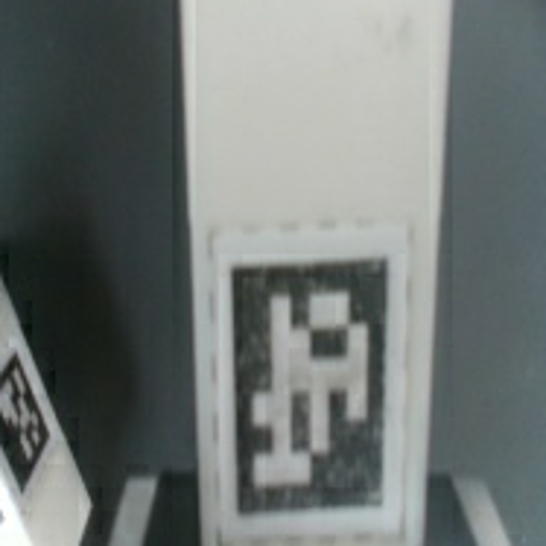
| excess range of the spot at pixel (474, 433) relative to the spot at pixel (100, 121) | 2.3 cm |
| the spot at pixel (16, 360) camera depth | 15.1 cm |
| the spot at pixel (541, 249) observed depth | 15.5 cm |
